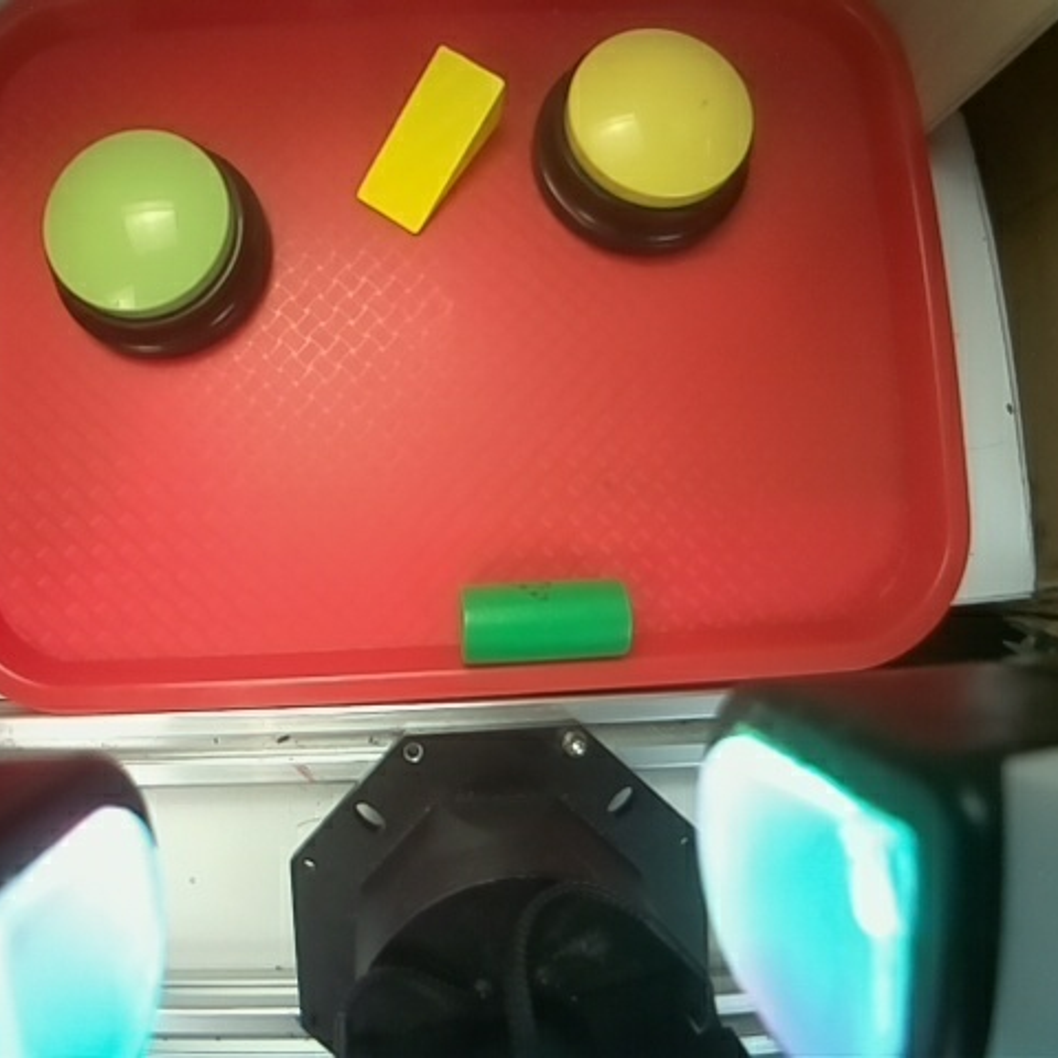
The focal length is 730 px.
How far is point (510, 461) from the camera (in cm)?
28.9
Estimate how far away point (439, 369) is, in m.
0.289
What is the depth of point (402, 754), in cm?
26.4
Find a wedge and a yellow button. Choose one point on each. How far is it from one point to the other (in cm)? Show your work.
Wedge: pixel (433, 139), depth ~ 27.9 cm
Yellow button: pixel (657, 117), depth ~ 25.6 cm
Difference in the image plane ~ 8.2 cm
Depth difference = 27.9 - 25.6 = 2.3 cm
Distance = sqrt(difference in the image plane**2 + depth difference**2) = sqrt(8.2**2 + 2.3**2) = 8.5 cm
